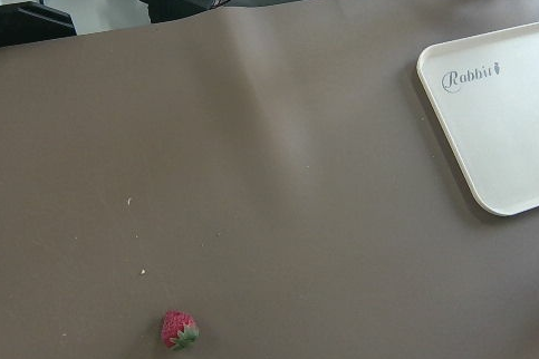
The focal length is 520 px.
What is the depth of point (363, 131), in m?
0.59
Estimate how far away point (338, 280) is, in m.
0.53
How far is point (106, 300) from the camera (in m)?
0.49
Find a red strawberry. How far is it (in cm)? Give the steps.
Location: (180, 331)
Endpoints: (162, 330), (198, 330)
Span in the image = 198 − 162 = 36 px
Real span ≈ 3.2 cm
Distance from the camera = focal length × real span ÷ span in the image = 520 × 3.2 ÷ 36 = 46.2 cm
